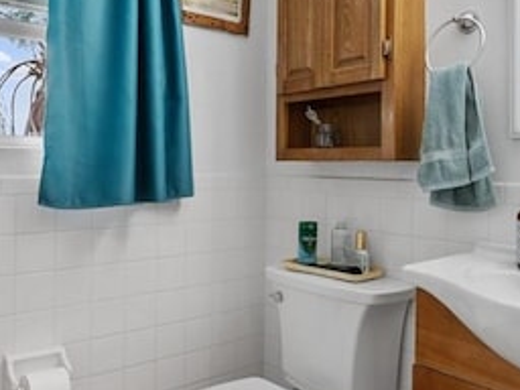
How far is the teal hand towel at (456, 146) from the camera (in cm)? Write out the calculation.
Edges: (454, 64), (460, 211)
Actual size ≈ 35.9 cm
Size in pixels = √((460 - 454)² + (211 - 64)²) = 147 px
Focal length ≈ 560 px
Distance from the camera = focal length × actual size / size in pixels = 560 × 35.9 / 147 = 136.8 cm
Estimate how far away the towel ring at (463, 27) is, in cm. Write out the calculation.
Edges: (426, 41), (485, 41)
Actual size ≈ 15.3 cm
Size in pixels = 485 - 426 = 59 px
Distance from the camera = focal length × actual size / size in pixels = 560 × 15.3 / 59 = 145.2 cm
